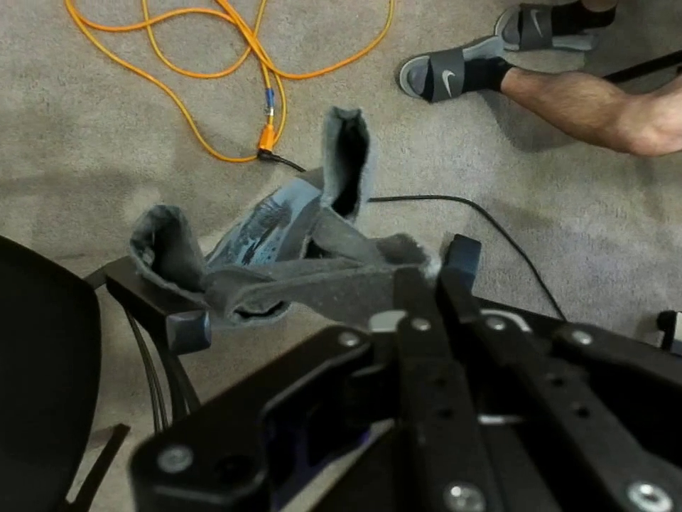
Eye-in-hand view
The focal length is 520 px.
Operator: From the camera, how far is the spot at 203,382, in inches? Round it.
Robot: 47 inches
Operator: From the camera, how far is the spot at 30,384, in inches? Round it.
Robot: 26 inches
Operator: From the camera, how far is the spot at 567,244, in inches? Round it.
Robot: 58 inches
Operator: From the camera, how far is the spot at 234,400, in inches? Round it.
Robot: 4 inches
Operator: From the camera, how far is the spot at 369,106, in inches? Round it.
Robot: 49 inches
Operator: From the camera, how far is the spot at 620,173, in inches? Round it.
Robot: 59 inches
